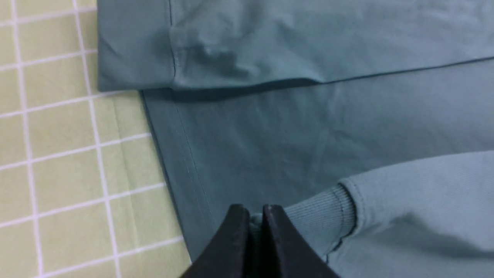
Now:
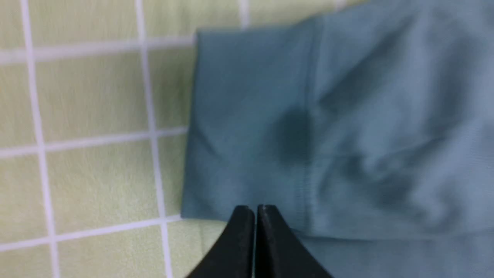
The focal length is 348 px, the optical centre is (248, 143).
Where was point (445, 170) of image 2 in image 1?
[255, 50]
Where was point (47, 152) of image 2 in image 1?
[22, 65]
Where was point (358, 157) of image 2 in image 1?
[200, 47]
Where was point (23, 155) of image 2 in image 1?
[10, 68]
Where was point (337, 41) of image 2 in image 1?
out of view
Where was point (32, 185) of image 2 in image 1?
[14, 83]
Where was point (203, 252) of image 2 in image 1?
[115, 114]
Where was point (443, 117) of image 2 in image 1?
[251, 22]
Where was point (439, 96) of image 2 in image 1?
[248, 11]
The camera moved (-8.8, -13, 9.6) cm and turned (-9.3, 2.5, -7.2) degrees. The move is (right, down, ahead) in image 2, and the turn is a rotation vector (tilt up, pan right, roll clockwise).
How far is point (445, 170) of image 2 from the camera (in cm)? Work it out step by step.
Match in image 1: (255, 50)
Lens distortion: small
Without the rotation = (255, 50) rotated by (9.3, -2.5, 7.2) degrees = (256, -13)
Parallax in x = 256 - 445 = -189 px
Pixels from centre = 256 - 248 = 8 px
Depth = (focal length * move right - pixels from centre * move ahead) / parallax = (348 * (-8.8) - 8 * 9.6) / (-189) = (-3062.4 - 76.8) / (-189) = -3139.2 / (-189) = 16.6 cm
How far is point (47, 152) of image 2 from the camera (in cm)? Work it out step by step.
Match in image 1: (22, 65)
Lens distortion: small
Without the rotation = (22, 65) rotated by (9.3, -2.5, 7.2) degrees = (2, -33)
Parallax in y = -33 - 152 = -185 px
Pixels from centre = -33 - 143 = -176 px
Depth = (focal length * move down - pixels from centre * move ahead) / parallax = (348 * (-13) - (-176) * 9.6) / (-185) = (-4524 - (-1689.6)) / (-185) = -2834.4 / (-185) = 15.3 cm
